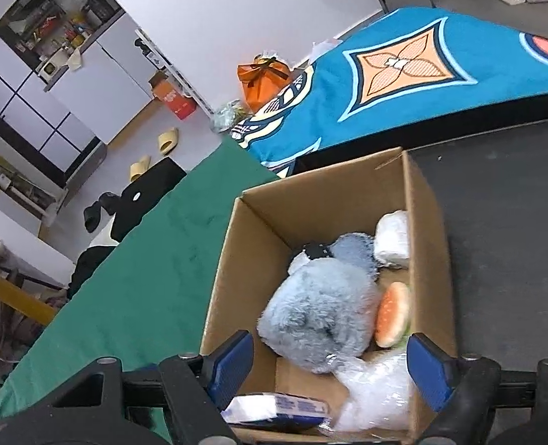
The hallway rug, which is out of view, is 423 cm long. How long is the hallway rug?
The hallway rug is 423 cm long.

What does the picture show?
A gripper's view down over an open cardboard box holding a fluffy grey item and other small things, with green and blue patterned fabric nearby and a floor with shoes beyond.

Judging from the image, how far is the open cardboard box at (333, 188) from the surface at (180, 12)? Round it.
It comes to 129 cm.

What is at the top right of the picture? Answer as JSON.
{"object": "blue patterned fabric"}

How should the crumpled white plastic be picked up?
Pinch a bunched fold gently and lift slowly so the thin plastic doesn't tear or snag.

